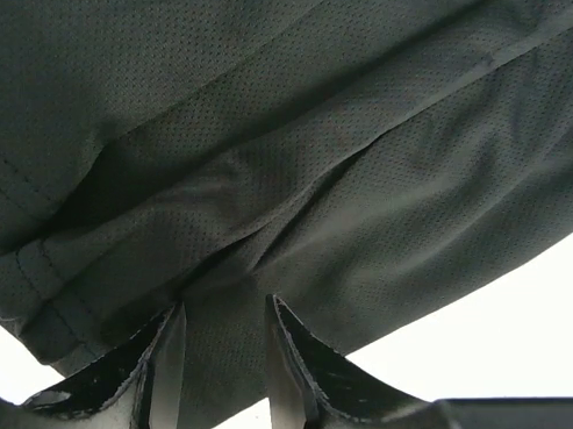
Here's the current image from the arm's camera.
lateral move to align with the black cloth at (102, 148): 30 millimetres to the left
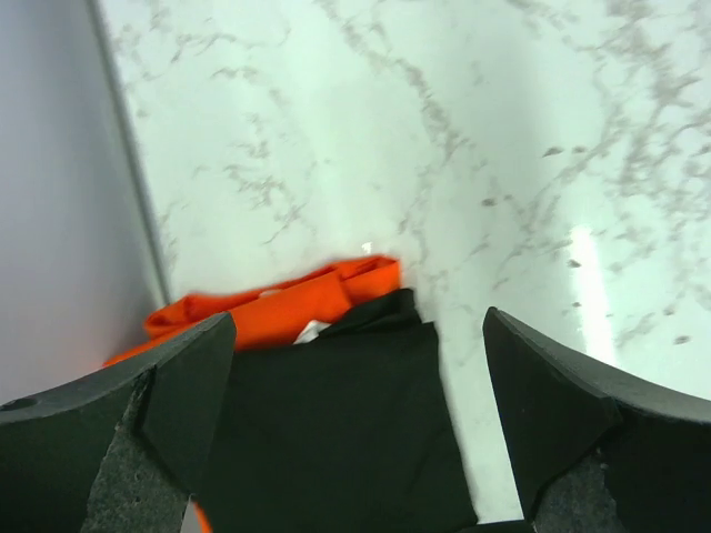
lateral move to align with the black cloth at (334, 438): 21 millimetres to the left
